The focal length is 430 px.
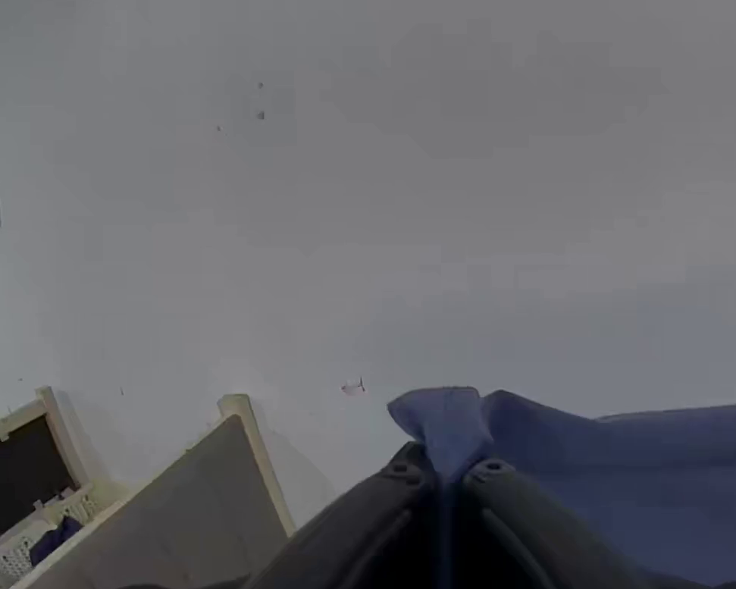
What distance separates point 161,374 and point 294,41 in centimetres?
80.8

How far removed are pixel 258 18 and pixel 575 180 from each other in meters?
0.661

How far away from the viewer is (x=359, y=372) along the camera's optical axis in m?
0.813

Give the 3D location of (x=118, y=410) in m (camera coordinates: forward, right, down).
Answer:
(1.096, -0.721, 0.333)

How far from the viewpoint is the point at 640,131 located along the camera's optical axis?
0.548 m

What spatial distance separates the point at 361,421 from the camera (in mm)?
840

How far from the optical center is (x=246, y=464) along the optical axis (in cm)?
86.2

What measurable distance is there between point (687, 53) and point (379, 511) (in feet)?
2.527

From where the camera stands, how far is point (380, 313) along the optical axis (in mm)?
769

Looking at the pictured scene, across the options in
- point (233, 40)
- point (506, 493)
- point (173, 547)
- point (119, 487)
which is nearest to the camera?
point (506, 493)

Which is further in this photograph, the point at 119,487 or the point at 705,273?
the point at 119,487

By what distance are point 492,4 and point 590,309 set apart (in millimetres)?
537

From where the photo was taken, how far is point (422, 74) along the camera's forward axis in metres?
0.642

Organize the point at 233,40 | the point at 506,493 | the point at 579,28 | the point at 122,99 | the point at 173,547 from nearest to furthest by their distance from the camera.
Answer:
the point at 506,493 < the point at 579,28 < the point at 173,547 < the point at 233,40 < the point at 122,99

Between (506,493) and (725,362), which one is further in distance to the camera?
(725,362)

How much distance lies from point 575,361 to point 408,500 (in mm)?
690

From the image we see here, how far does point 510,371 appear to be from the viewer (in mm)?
718

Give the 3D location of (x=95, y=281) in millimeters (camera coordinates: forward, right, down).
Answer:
(1009, -724, -22)

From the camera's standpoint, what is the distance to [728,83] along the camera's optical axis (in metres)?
0.468

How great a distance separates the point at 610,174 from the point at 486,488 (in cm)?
65.4

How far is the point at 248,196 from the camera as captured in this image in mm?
800

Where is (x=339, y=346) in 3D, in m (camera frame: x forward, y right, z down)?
(0.813, -0.054, 0.099)
